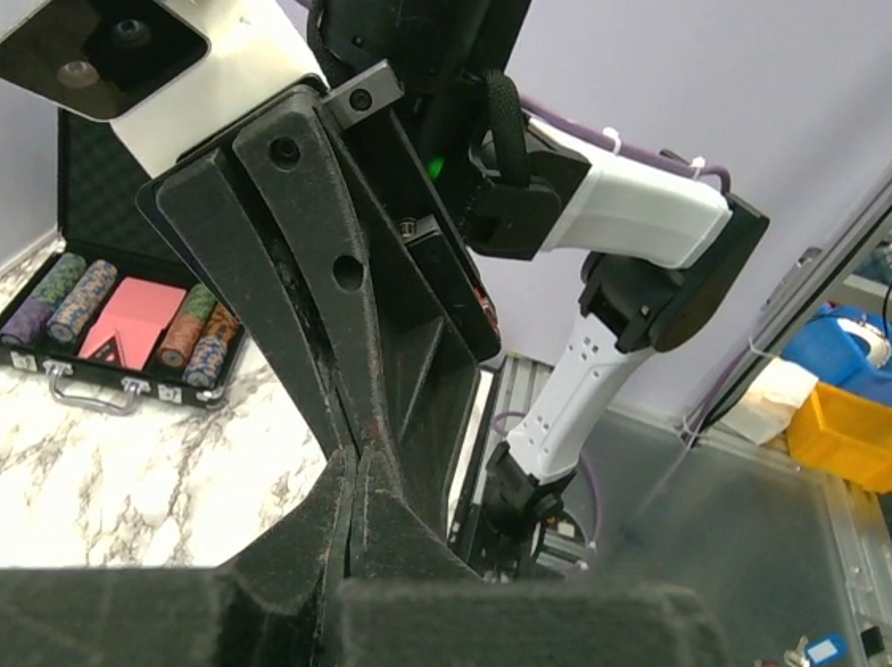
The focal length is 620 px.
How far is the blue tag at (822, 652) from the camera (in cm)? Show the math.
Physical size ~ 4.8 cm
Edge pixels: (808, 658), (845, 643)
Size in the image = sqrt((845 - 808)**2 + (658 - 643)**2) = 40 px
Distance from the camera = focal length * physical size / size in the image = 620 * 4.8 / 40 = 74.4 cm
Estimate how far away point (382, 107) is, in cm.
16.9
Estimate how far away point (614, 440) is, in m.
0.908
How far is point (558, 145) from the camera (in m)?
0.300
